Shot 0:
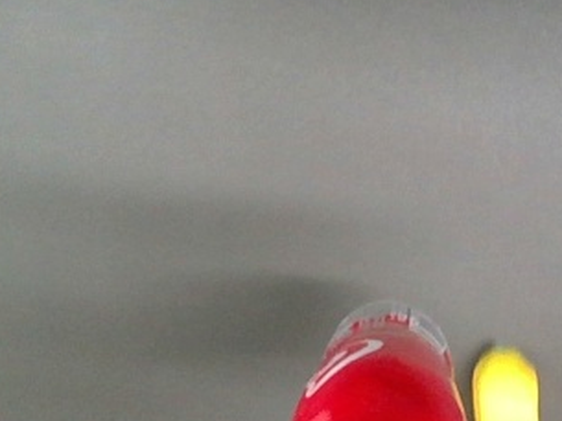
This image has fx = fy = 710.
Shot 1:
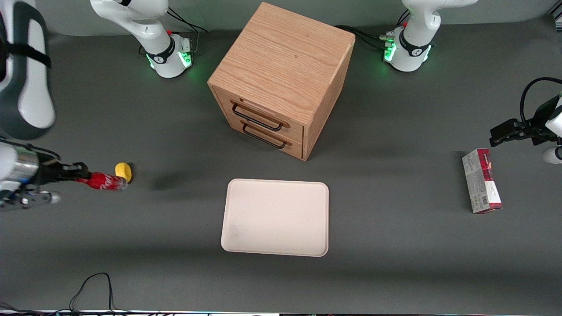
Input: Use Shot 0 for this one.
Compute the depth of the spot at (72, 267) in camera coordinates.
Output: ~48.0 centimeters
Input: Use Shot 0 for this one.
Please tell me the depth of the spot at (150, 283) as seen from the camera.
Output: ~47.1 centimeters
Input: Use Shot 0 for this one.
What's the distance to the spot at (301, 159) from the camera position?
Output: ~43.8 centimeters
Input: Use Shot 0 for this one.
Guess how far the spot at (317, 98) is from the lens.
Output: ~43.0 centimeters
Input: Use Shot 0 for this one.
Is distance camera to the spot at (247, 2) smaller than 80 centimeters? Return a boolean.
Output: true
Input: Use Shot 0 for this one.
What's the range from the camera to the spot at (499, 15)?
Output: ~40.2 centimeters
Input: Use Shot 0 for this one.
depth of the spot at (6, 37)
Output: ~46.2 centimeters
